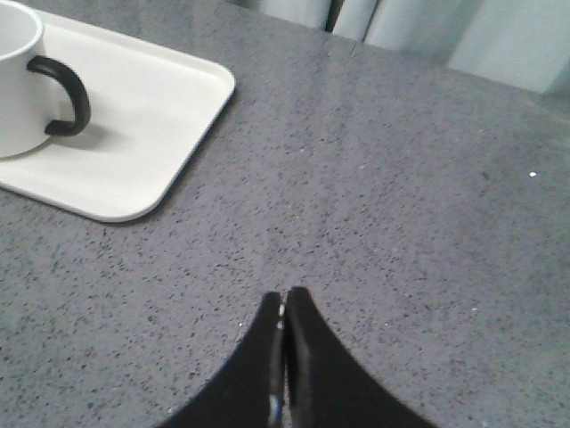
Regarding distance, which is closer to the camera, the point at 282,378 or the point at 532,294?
the point at 282,378

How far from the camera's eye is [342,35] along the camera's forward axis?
579 mm

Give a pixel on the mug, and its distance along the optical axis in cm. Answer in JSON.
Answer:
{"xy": [19, 79], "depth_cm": 31.1}

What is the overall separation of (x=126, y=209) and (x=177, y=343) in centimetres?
11.5

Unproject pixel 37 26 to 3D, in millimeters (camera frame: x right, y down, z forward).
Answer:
(-182, -132, 329)

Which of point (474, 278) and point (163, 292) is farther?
point (474, 278)

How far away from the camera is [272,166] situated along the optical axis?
0.39 meters

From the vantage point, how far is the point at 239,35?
535 mm

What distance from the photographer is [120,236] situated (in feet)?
1.04

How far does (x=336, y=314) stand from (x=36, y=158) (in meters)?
0.27

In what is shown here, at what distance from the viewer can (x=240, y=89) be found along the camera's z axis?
46.1cm

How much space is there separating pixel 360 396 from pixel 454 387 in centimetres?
25.2

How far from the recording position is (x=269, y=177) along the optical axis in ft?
1.25

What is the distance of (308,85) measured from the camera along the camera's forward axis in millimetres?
487

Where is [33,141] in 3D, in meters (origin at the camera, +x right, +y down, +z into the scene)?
(-0.198, -0.050, 0.352)

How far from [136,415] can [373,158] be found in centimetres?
29.1

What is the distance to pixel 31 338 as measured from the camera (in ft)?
0.86

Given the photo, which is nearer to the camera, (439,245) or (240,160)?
(439,245)
